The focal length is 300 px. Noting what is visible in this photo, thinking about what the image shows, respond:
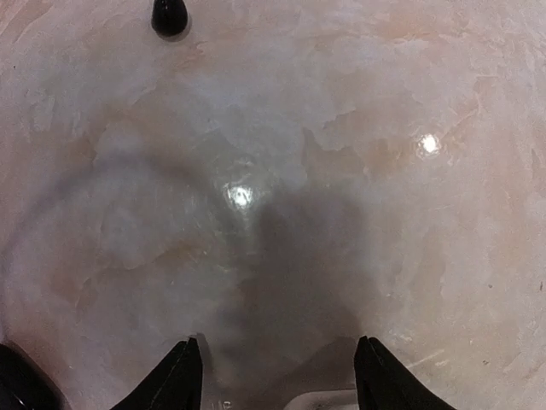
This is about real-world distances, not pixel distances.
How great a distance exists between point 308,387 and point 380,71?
124 millimetres

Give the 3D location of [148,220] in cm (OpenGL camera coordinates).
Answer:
(-4.5, -0.5, -10.1)

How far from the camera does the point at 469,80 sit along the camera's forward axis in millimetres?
105

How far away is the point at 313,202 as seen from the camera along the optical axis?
10.2 cm

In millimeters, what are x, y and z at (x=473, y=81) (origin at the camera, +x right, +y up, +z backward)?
(88, 55, -105)

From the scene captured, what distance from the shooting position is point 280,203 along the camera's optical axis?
0.102 metres

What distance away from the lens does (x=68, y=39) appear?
10.6 cm

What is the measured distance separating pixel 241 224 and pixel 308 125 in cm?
4.1

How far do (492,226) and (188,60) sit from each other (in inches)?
5.49

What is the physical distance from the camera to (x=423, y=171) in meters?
0.103

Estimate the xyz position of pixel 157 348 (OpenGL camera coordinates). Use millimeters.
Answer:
(-44, -54, -99)

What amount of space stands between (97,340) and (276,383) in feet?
0.239

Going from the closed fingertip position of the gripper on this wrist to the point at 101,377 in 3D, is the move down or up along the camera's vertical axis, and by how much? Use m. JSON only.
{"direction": "down", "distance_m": 0.021}

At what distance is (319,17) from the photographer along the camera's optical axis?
106 mm

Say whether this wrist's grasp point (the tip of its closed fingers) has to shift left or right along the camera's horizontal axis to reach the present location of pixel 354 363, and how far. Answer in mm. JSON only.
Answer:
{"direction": "right", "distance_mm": 28}

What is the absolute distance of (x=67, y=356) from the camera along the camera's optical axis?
98 millimetres

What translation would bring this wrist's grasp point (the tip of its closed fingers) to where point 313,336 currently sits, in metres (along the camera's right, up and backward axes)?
(0.013, 0.005, -0.005)

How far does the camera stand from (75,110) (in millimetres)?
104

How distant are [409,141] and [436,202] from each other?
0.082ft

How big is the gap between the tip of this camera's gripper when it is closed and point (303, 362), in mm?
12

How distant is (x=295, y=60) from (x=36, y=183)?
0.393 ft

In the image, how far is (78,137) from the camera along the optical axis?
10.3 centimetres
